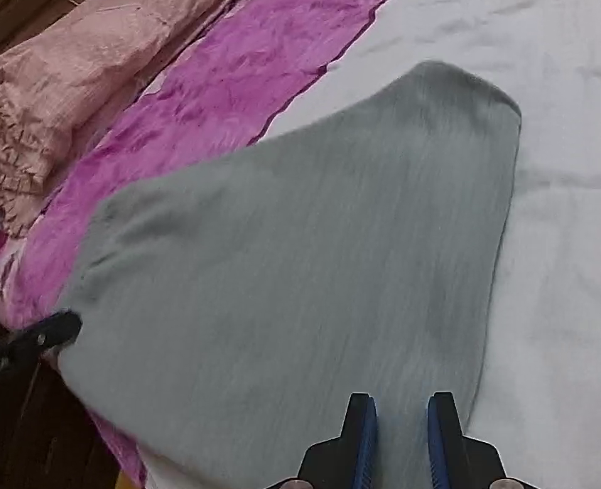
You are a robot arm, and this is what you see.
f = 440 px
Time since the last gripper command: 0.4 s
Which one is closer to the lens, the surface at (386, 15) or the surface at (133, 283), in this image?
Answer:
surface at (133, 283)
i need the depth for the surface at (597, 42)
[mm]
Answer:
202
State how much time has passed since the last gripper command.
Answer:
It has been 0.4 s since the last gripper command.
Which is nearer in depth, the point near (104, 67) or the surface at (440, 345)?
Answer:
surface at (440, 345)
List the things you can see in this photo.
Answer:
A grey piece of cloth, a white sheet, a bright magenta fabric, a crumpled pale pink fabric, a dark object at the left edge, and the gripper's two jaws.
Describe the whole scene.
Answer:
A smooth grey cloth lies across a white sheet, with magenta fabric and a crumpled pale pink fabric toward the upper left. Two dark gripper jaws with blue inner faces reach in from the bottom, and another dark object touches the cloth's left edge. A dark brown surface shows in the lower left corner.
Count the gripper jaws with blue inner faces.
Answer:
Two jaws.
